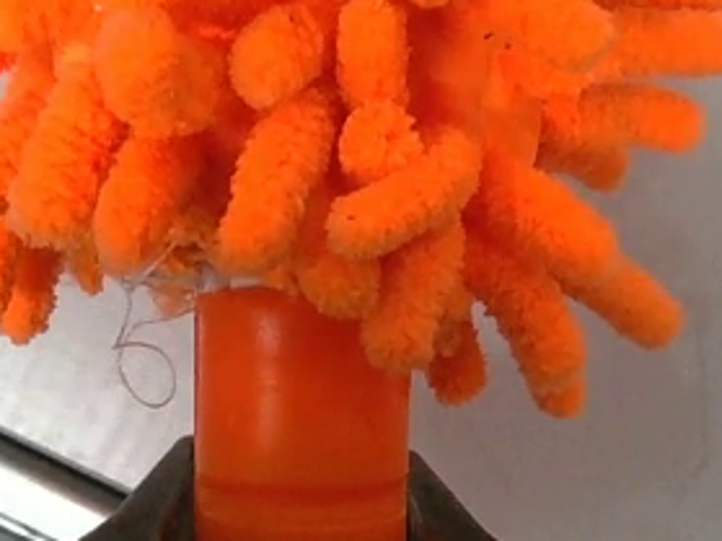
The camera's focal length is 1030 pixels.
Can you tell me which is farther away, pixel (707, 267) or pixel (508, 6)? Answer: Pixel (707, 267)
Can you tell me which is farther away, pixel (697, 198) or pixel (448, 236)? Answer: Pixel (697, 198)
If I'm looking through this camera, how far away is pixel (557, 71)? Answer: Around 4 in
Say the depth of pixel (329, 254). Answer: Around 4 in
How far into the scene is pixel (68, 242), counting from the camera? Answer: Around 4 in
